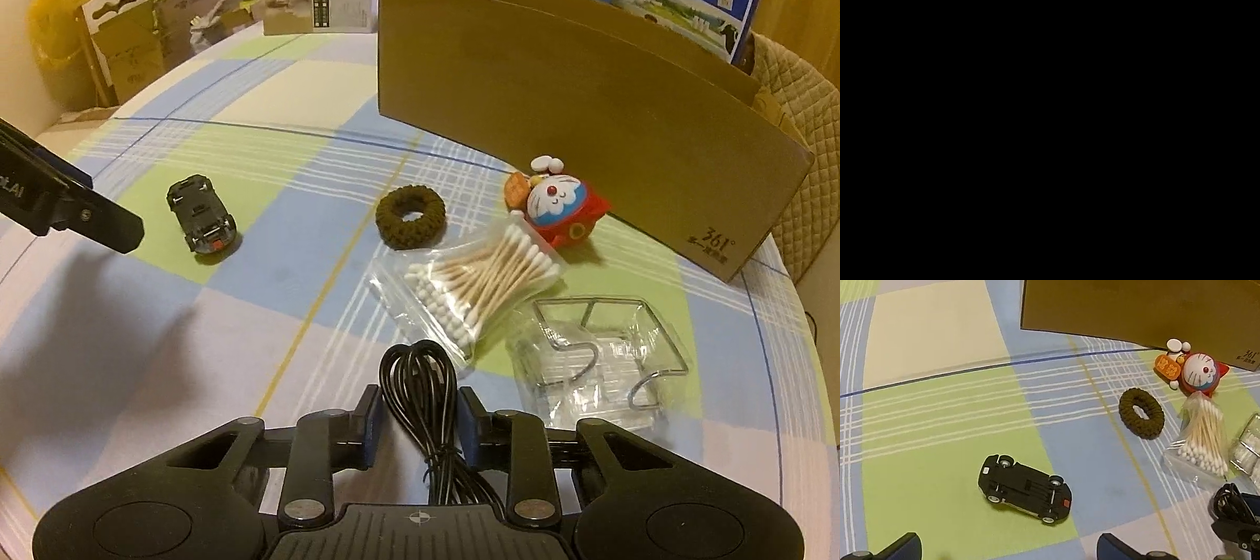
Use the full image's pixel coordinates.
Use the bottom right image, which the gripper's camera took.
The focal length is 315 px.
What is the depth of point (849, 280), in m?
0.362
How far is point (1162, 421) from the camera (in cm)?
25.7
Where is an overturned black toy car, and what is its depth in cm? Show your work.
Location: (1025, 494)
Opposite edges: (979, 472), (1070, 507)
Size in the image = sqrt((1070 - 979)^2 + (507 - 472)^2) = 97 px
Real size: about 6.7 cm
Depth = focal length * real size / size in the image = 315 * 6.7 / 97 = 21.8 cm
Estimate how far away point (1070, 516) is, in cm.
22.2
